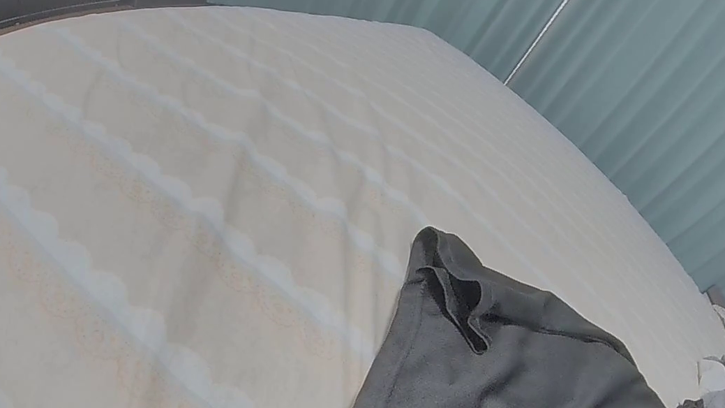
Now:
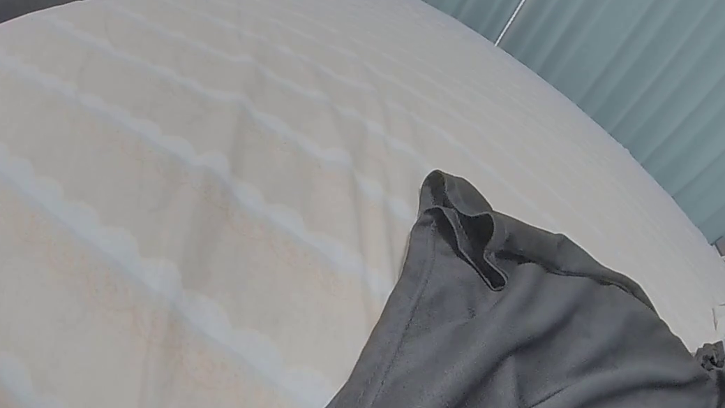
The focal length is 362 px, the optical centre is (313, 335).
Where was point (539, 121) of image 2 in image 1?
[539, 168]
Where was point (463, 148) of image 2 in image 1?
[460, 198]
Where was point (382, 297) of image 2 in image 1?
[362, 357]
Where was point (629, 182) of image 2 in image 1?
[624, 231]
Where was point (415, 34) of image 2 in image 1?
[425, 72]
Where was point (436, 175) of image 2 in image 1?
[429, 231]
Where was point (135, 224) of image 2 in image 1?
[127, 269]
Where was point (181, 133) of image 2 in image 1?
[180, 172]
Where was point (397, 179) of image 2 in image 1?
[390, 232]
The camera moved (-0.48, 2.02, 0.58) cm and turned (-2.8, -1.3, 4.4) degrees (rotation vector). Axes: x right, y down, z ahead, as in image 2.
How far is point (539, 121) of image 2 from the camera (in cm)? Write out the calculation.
Match in image 1: (539, 168)
Lens distortion: too large to triangulate
Estimated depth ≈ 51.5 cm
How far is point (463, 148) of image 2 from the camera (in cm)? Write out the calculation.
Match in image 1: (460, 198)
Lens distortion: too large to triangulate
Estimated depth ≈ 32.3 cm
